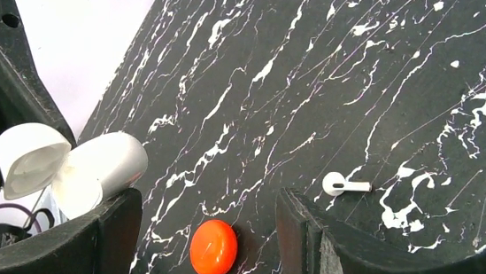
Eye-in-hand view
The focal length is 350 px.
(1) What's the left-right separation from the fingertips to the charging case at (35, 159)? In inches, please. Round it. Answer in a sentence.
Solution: The side-to-side move that centers the gripper on the charging case at (35, 159) is 2 in left.
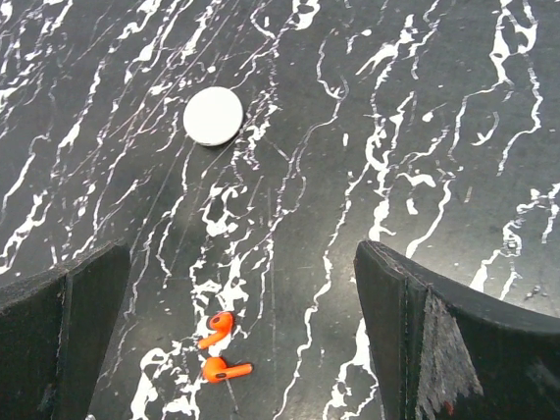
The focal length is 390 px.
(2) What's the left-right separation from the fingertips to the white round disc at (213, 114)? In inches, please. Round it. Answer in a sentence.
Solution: The side-to-side move that centers the gripper on the white round disc at (213, 114) is 1 in left.
